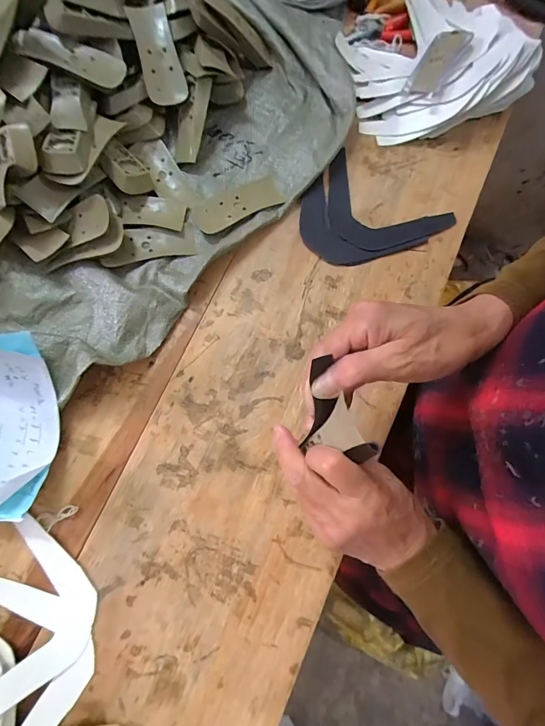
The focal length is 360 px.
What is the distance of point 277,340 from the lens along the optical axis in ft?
1.293

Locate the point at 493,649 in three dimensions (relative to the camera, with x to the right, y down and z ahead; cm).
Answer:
(14.5, 18.8, 23.0)

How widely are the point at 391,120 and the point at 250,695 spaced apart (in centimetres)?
64.0

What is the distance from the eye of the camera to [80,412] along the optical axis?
0.383m

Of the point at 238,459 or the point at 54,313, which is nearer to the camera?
the point at 238,459

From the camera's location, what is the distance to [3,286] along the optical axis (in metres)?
0.402

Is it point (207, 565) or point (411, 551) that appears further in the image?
point (207, 565)

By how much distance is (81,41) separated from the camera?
1.306 ft

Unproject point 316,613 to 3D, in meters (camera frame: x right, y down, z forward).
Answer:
(0.041, 0.235, 0.332)

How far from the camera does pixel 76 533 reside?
358mm

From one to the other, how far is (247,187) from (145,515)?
38.3cm

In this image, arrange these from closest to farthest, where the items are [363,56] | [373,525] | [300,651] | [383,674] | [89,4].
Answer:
[373,525] → [300,651] → [89,4] → [363,56] → [383,674]

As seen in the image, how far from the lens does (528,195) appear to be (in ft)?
3.059

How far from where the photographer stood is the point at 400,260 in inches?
16.22

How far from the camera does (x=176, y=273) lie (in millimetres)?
407

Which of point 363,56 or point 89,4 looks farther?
point 363,56

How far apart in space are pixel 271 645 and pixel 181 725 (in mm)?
102

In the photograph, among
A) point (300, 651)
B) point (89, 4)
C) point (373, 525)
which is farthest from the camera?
point (89, 4)

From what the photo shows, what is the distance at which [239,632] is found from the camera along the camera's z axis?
0.332m

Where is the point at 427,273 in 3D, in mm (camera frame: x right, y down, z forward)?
(179, -103, 407)

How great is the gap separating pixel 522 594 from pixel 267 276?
0.346 meters

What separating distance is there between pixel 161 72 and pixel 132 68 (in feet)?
0.119

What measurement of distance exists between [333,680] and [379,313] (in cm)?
110.6
